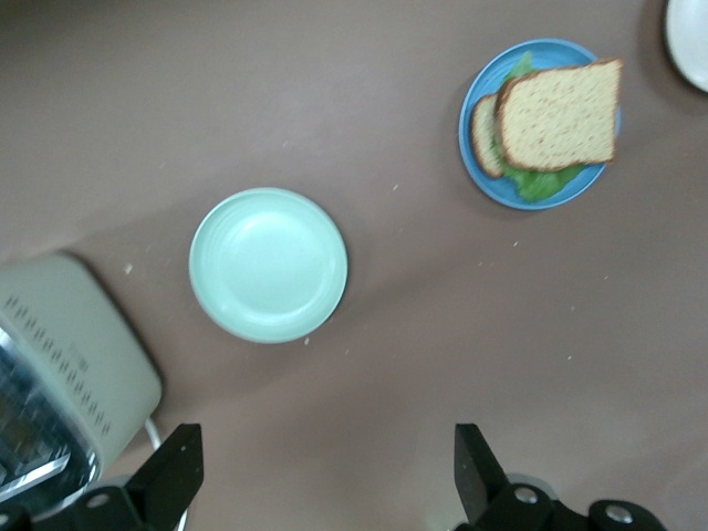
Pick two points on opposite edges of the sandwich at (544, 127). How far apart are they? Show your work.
Physical span ~ 16.3 cm
Endpoints: (471, 123), (614, 132)
Span in pixels = sqrt((614 - 471)**2 + (132 - 123)**2) = 143 px
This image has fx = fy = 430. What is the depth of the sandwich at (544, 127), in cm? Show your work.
Depth = focal length * physical span / span in pixels = 430 * 16.3 / 143 = 49.0 cm
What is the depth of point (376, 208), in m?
0.562
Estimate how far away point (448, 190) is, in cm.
56.2
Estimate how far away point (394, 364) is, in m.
0.612
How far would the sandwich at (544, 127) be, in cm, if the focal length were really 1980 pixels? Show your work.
Depth = focal length * physical span / span in pixels = 1980 * 16.3 / 143 = 225.7 cm
